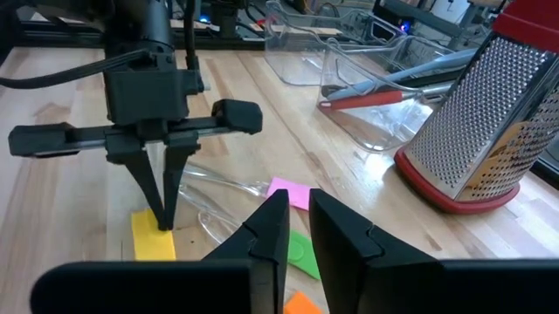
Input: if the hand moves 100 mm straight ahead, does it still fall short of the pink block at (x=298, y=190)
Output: yes
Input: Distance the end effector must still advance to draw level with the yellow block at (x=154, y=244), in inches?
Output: approx. 4.2 in
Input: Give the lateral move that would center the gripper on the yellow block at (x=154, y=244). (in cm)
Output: left 11.8 cm
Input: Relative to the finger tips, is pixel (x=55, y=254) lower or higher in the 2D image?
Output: lower
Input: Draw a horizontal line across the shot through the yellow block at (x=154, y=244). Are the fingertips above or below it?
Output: above
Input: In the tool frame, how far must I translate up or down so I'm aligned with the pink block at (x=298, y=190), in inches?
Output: down 3.7 in
